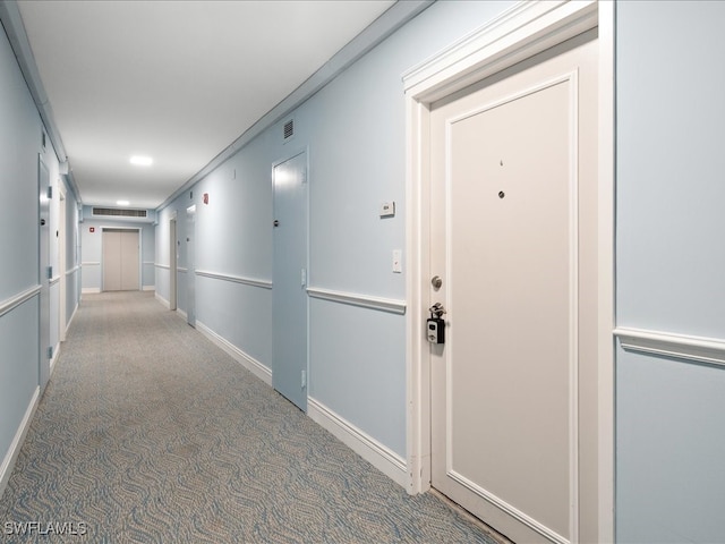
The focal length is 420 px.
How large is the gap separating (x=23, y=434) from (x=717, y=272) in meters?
3.72

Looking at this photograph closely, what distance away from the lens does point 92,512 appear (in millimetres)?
2021

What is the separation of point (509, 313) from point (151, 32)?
258cm

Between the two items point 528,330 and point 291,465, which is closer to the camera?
point 528,330

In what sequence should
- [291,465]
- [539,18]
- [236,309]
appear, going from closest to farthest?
[539,18], [291,465], [236,309]

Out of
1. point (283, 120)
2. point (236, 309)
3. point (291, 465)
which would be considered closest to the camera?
point (291, 465)

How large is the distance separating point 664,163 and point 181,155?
18.5 feet

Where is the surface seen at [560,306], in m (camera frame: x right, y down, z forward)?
(0.76, 0.13, 1.63)

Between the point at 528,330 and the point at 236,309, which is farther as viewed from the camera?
the point at 236,309

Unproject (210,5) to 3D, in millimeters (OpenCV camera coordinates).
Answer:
(-808, -1415, 2246)

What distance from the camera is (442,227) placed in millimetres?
2141

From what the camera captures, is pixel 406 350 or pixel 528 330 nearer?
pixel 528 330

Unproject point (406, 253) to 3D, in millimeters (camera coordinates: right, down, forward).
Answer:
(230, -99, 2234)

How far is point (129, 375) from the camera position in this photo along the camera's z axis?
4.40 meters

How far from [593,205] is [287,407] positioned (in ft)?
9.24

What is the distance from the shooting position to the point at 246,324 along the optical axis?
4.82m

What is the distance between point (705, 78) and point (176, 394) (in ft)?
13.3

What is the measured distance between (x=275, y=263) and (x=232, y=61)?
5.52 ft

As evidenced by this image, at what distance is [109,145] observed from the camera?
5.17 metres

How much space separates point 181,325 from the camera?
751 cm

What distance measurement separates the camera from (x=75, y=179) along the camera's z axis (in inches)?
300

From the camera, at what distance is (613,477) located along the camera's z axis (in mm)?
1365

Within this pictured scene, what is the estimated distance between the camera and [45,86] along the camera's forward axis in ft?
11.0
